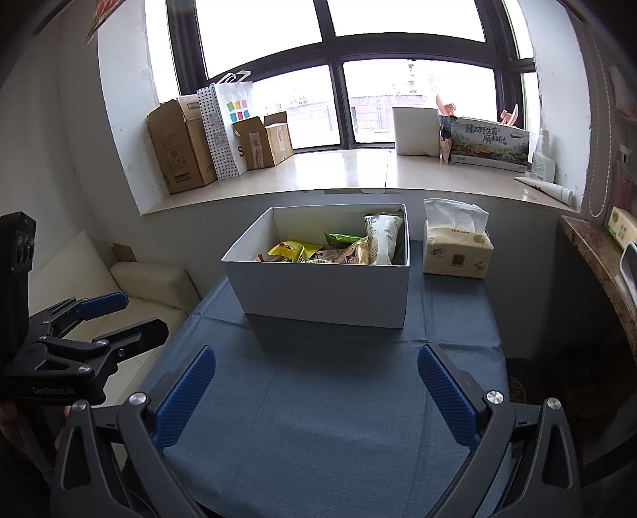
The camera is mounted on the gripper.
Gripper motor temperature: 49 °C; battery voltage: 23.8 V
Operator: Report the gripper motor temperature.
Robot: The gripper motor temperature is 49 °C.
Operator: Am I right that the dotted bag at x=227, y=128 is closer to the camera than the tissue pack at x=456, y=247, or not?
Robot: no
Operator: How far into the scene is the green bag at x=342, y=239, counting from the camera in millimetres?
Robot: 464
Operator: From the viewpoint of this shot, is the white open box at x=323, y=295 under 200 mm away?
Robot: no
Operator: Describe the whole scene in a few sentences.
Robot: An open white box holding several packaged items sits beside a tissue box on a covered table, with a cream armchair to the left. Behind it, cardboard boxes, a paper bag and other items rest on the sill of a curved window. Black gripper jaws with blue pads are visible in the foreground.
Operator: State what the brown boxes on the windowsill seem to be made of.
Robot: Cardboard.
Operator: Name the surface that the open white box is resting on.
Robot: It is resting on a table covered with a blue cloth.
